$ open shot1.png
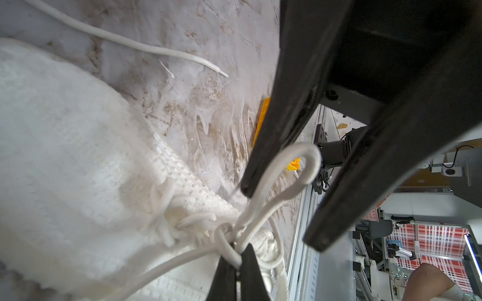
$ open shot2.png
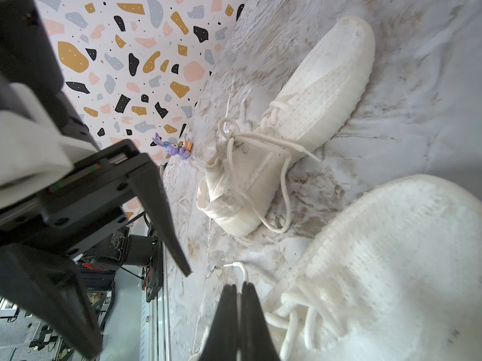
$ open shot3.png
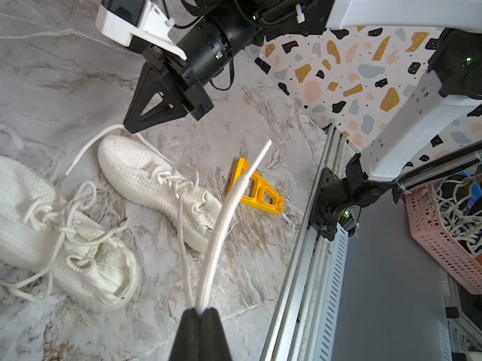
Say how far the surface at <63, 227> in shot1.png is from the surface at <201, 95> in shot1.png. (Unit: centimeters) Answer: 14.8
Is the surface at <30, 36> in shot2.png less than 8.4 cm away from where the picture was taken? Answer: Nope
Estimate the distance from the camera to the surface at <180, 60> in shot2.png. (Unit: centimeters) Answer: 57.0
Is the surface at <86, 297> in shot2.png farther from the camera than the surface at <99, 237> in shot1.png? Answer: Yep
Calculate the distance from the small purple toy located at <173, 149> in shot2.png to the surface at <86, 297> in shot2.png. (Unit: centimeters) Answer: 38.3
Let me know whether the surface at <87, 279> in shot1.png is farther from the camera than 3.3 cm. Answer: Yep
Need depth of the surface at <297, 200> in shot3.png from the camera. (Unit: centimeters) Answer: 59.9
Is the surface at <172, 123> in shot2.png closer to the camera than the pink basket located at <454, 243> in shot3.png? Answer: Yep
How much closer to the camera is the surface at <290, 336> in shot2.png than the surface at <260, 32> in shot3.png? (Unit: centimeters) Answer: 18.1
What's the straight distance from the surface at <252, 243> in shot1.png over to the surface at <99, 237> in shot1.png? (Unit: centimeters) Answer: 8.5
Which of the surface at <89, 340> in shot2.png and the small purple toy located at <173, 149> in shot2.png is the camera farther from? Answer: small purple toy located at <173, 149> in shot2.png
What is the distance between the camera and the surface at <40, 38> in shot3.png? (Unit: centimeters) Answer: 37.3
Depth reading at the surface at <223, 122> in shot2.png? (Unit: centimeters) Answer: 38.8
